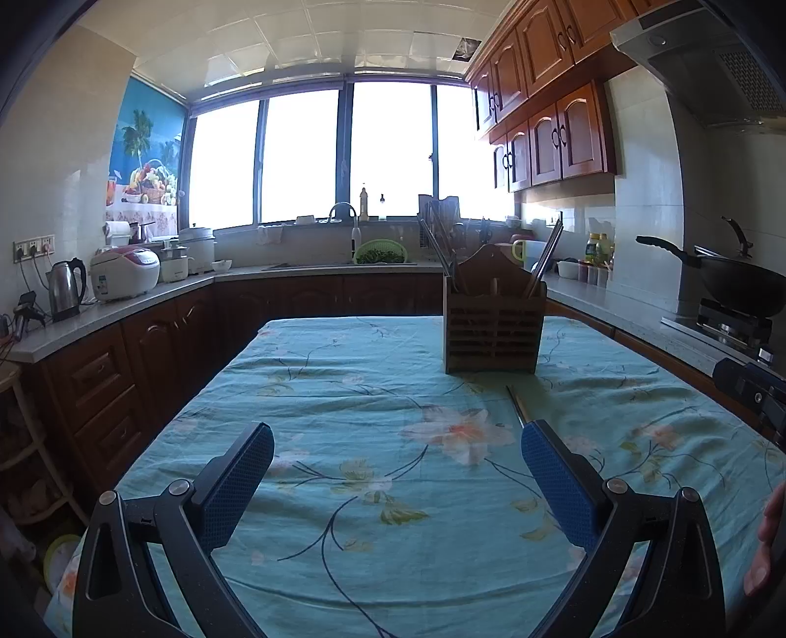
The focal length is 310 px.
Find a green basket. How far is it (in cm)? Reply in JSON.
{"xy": [381, 253], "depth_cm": 178.9}
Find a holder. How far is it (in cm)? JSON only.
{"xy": [494, 322], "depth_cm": 43.1}
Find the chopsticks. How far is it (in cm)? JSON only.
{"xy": [517, 405], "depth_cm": 36.5}
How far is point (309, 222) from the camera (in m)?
1.949
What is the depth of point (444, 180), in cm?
211.2
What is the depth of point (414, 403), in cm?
38.4
